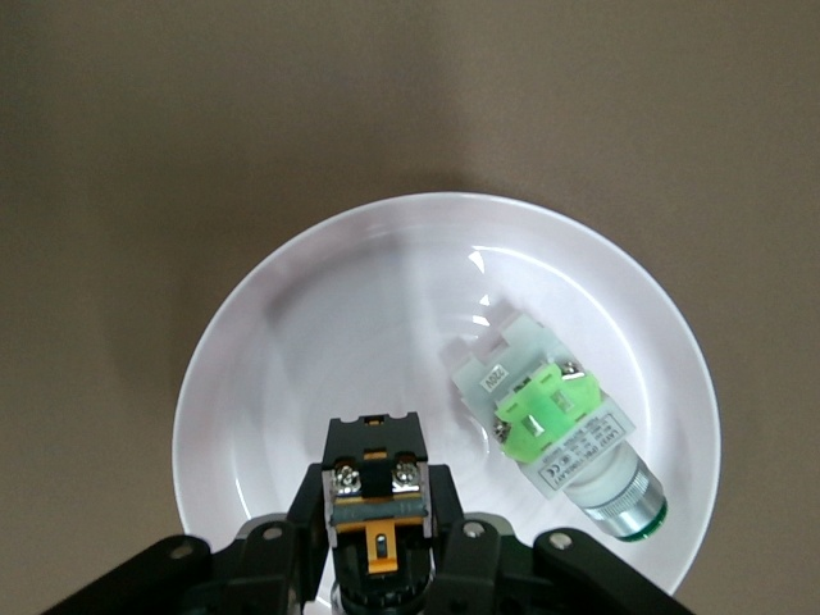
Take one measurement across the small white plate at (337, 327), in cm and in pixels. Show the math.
Physical size ≈ 17.2 cm
Edge pixels: (192, 357), (717, 406)
Size in pixels = √((717 − 192)² + (406 − 357)²) = 527 px
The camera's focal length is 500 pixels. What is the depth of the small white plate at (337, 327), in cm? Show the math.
Distance = focal length × physical size ÷ size in pixels = 500 × 17.2 ÷ 527 = 16.3 cm
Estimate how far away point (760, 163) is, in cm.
16.9
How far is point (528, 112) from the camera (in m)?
0.165
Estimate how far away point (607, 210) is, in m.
0.171
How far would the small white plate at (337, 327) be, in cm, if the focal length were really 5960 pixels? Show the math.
Distance = focal length × physical size ÷ size in pixels = 5960 × 17.2 ÷ 527 = 194.5 cm
